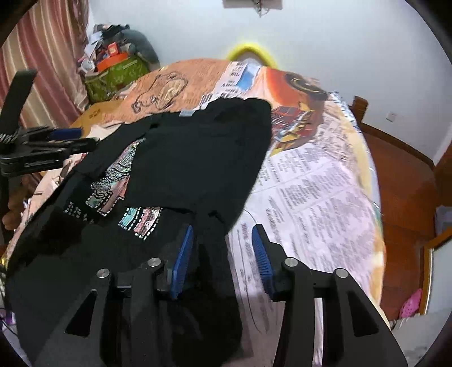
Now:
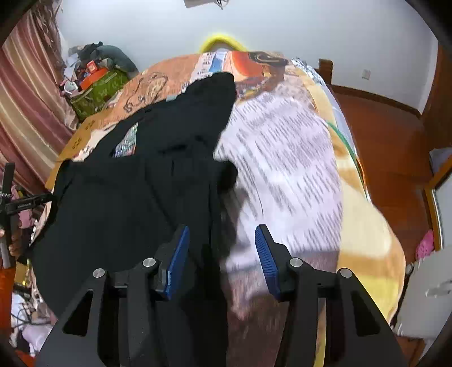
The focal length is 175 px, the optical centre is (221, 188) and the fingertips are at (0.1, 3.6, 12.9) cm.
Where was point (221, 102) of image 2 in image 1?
[253, 145]
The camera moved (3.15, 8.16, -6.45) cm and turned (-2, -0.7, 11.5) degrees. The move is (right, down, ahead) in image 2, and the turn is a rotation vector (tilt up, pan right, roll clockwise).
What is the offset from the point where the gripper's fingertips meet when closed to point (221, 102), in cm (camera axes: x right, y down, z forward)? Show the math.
Same point in image 1: (253, 145)
Lens distortion: too large to triangulate
Depth ≈ 28.9 cm
Right of the camera ≈ 0.2 cm
Down from the camera ≈ -15.4 cm
From the fingertips = (right, down, depth) − fingertips = (0.2, -15.4, 28.9) − (0.1, 3.6, 12.9) = (0.1, -19.0, 16.0) cm
Between the fingers? no
